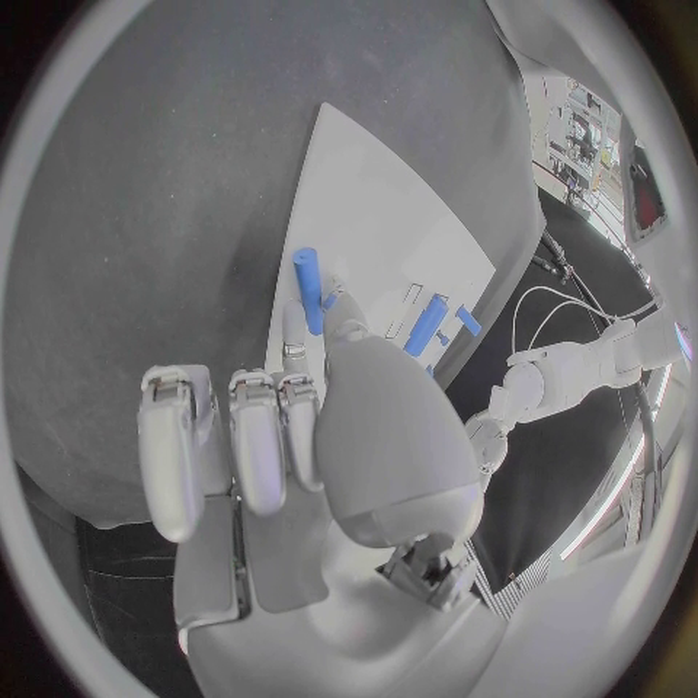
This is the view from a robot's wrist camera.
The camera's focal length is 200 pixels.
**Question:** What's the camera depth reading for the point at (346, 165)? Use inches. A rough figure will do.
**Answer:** 4 in or so.

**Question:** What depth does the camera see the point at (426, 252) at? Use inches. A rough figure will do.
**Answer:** Approximately 7 in.

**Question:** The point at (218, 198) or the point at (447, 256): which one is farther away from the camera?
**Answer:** The point at (447, 256), it's more distant.

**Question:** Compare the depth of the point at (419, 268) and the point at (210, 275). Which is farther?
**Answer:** The farther one is the point at (419, 268).

